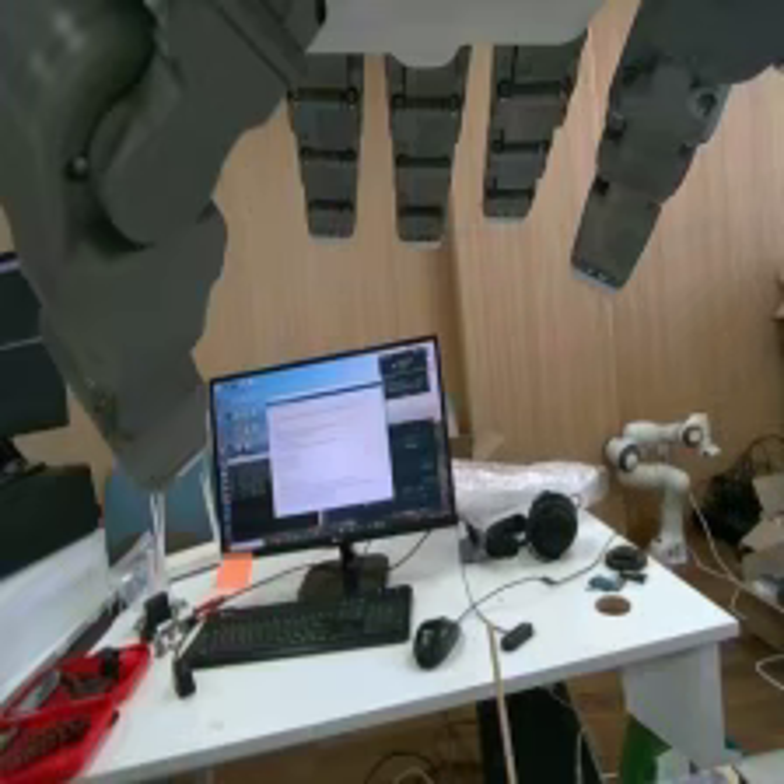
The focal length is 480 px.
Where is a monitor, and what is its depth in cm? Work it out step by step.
Position in the image: (341, 449)
Edges: (214, 481), (450, 455)
Apparent span = √((450 - 214)² + (481 - 455)²) = 237 px
Actual span ≈ 53.6 cm
Distance from the camera = focal length · actual span / apparent span = 480 · 53.6 / 237 = 108.6 cm
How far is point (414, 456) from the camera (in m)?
1.060
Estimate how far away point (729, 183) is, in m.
2.767
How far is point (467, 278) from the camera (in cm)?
254.5
